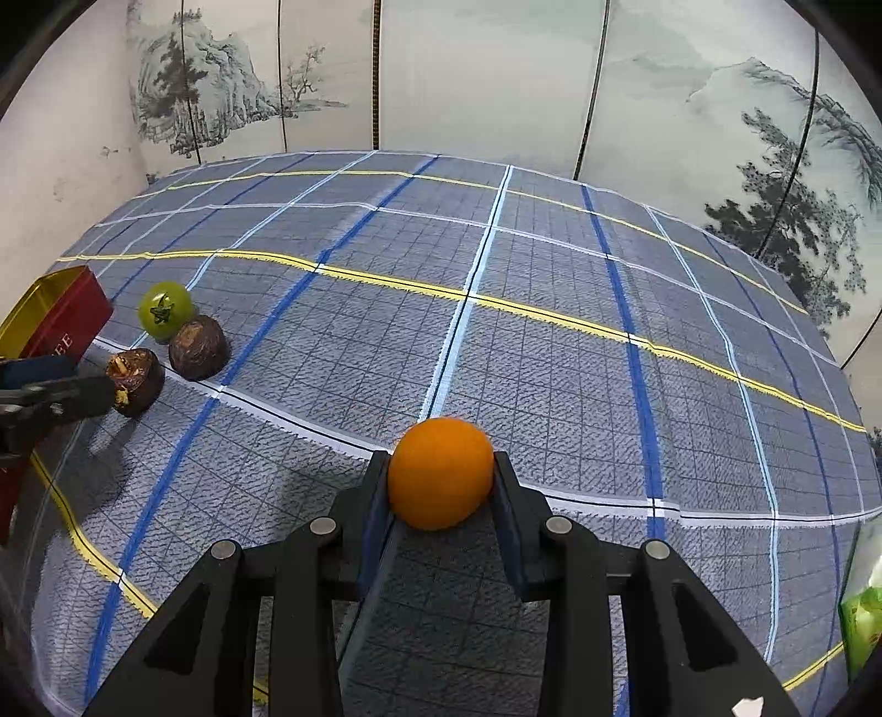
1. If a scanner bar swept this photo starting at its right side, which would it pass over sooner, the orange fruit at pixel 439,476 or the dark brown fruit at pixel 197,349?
the orange fruit
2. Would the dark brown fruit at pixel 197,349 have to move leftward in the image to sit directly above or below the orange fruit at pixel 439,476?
no
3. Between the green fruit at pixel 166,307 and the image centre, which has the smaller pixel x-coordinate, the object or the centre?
the object
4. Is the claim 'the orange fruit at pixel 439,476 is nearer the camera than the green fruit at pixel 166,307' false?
no
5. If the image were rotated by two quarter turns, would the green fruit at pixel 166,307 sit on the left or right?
right
